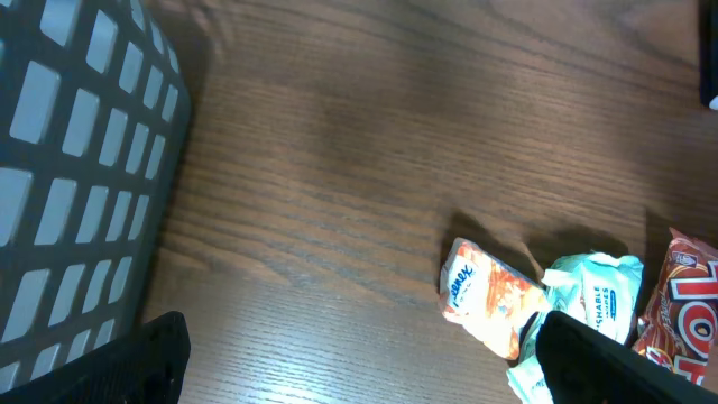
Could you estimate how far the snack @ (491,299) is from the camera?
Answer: 21.8 cm
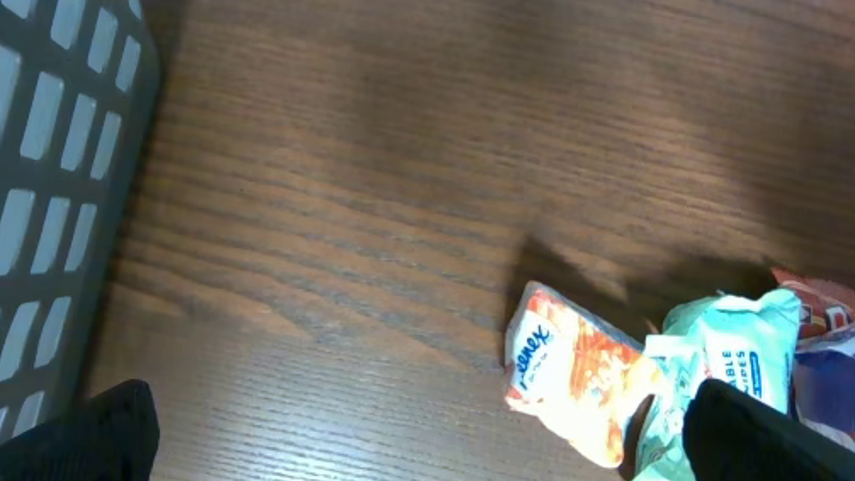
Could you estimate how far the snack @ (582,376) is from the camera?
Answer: 21.5 cm
